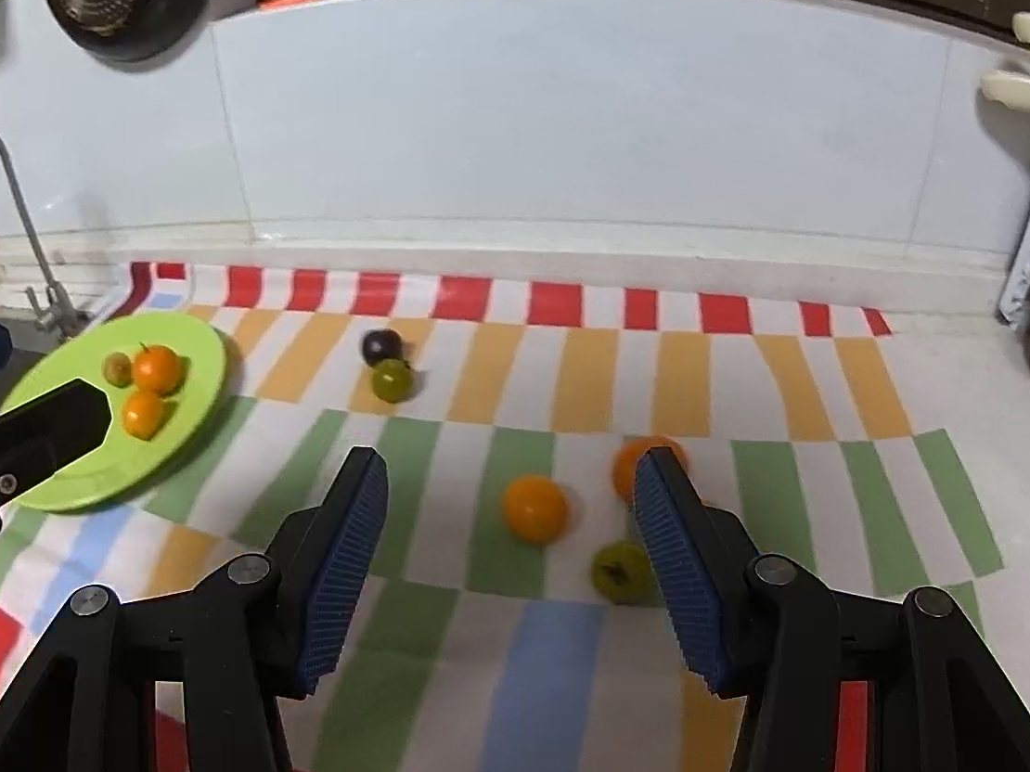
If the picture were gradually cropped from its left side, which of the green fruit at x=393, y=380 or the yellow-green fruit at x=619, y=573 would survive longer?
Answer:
the yellow-green fruit
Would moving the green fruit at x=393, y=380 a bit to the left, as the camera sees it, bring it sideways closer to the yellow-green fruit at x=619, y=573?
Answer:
no
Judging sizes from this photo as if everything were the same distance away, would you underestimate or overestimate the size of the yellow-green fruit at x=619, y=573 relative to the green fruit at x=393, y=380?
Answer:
overestimate
